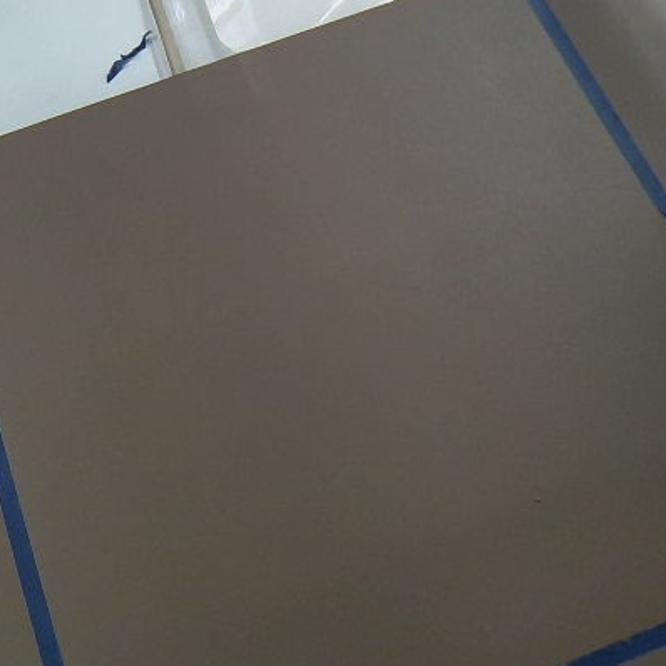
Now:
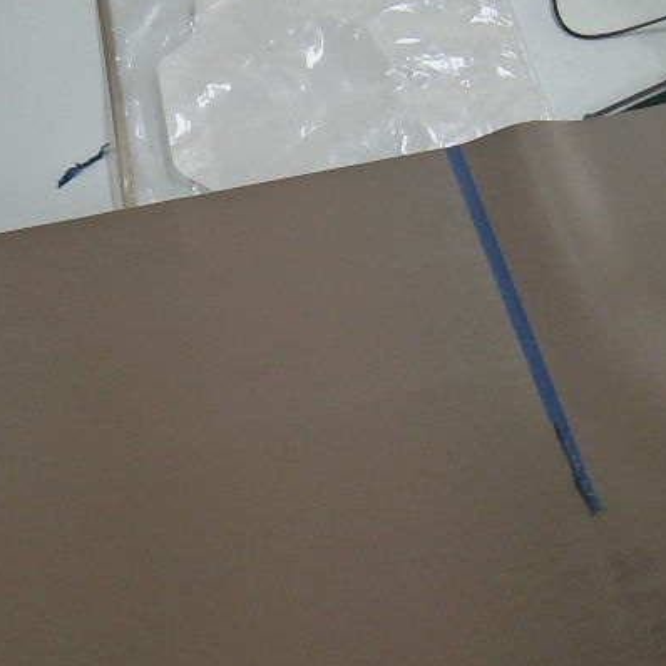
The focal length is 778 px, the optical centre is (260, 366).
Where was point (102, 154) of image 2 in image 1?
[145, 43]
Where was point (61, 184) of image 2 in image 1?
[109, 78]
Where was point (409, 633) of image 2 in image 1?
[551, 434]
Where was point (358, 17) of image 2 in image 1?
out of view
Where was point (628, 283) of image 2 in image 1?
out of view
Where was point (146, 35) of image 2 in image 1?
out of view
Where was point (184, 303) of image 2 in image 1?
[268, 152]
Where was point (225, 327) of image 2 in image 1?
[313, 169]
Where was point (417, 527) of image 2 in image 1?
[542, 333]
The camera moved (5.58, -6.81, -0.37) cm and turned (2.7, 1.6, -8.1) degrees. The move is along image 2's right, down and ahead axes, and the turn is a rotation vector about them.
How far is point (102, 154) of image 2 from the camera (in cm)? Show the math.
Match in image 1: (145, 43)
Lens distortion: small
Without the rotation = (145, 43) rotated by (-2.7, -1.6, 8.1) degrees = (169, 70)
Disparity in y = 70 - 154 = -84 px
Pixels from centre = 70 - 366 = -296 px
Depth = (focal length * move down - pixels from centre * move ahead) / disparity = (778 * (-6.81) - (-296) * (-0.37)) / (-84) = (-5298.18 - 109.52) / (-84) = -5407.7 / (-84) = 64.4 cm
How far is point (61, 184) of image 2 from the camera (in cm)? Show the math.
Match in image 1: (109, 78)
Lens distortion: small
Without the rotation = (109, 78) rotated by (-2.7, -1.6, 8.1) degrees = (128, 98)
Disparity in y = 98 - 184 = -86 px
Pixels from centre = 98 - 366 = -268 px
Depth = (focal length * move down - pixels from centre * move ahead) / disparity = (778 * (-6.81) - (-268) * (-0.37)) / (-86) = (-5298.18 - 99.16) / (-86) = -5397.34 / (-86) = 62.8 cm
